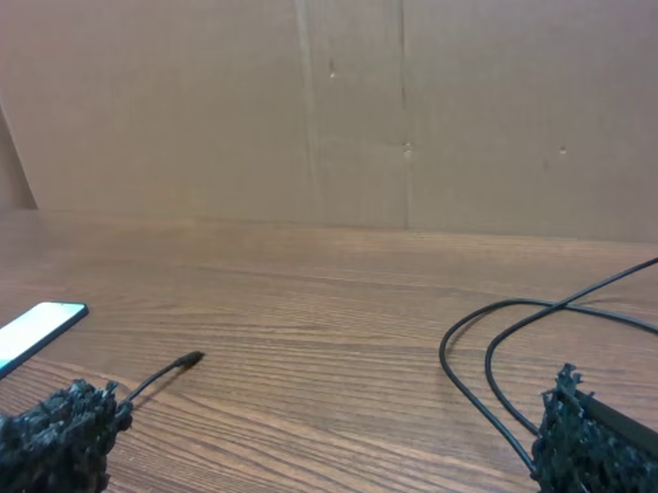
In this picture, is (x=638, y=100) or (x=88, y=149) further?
(x=88, y=149)

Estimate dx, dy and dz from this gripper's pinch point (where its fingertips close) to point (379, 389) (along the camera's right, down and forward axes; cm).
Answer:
(4.1, 8.3, 27.0)

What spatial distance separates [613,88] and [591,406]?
1.758 ft

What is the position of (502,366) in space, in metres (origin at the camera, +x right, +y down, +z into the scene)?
(0.147, 0.101, 0.374)

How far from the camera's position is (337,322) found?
18.10 inches

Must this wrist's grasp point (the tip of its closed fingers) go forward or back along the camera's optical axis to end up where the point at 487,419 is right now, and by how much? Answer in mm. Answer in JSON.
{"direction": "forward", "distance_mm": 230}

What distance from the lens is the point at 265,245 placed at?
2.161ft

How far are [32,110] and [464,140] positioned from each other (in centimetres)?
81.2

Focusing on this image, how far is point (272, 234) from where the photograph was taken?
695mm

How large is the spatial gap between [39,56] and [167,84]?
0.285 metres

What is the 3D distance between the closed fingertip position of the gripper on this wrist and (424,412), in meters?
0.269

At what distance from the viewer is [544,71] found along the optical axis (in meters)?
0.512

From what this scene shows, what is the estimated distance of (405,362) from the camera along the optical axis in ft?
1.290

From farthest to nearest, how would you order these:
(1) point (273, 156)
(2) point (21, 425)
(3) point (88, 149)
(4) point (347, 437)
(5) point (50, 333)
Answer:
(3) point (88, 149) > (1) point (273, 156) > (5) point (50, 333) > (4) point (347, 437) > (2) point (21, 425)

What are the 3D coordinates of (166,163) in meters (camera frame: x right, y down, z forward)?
(-0.286, -0.146, 0.783)

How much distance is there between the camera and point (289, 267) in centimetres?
58.4

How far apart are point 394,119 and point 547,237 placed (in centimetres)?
25.7

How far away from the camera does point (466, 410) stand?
0.335 meters

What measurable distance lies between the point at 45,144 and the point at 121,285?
483mm

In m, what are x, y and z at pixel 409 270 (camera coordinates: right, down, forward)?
(0.098, 0.029, 0.542)

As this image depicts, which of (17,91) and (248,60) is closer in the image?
(248,60)

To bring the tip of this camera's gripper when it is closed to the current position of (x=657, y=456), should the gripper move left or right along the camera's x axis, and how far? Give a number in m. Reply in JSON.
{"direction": "right", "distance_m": 0.047}

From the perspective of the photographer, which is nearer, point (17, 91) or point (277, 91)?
point (277, 91)

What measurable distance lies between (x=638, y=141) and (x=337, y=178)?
38.0cm

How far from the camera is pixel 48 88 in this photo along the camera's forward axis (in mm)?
817

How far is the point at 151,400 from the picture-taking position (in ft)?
1.253

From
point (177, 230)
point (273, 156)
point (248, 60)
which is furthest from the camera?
point (177, 230)
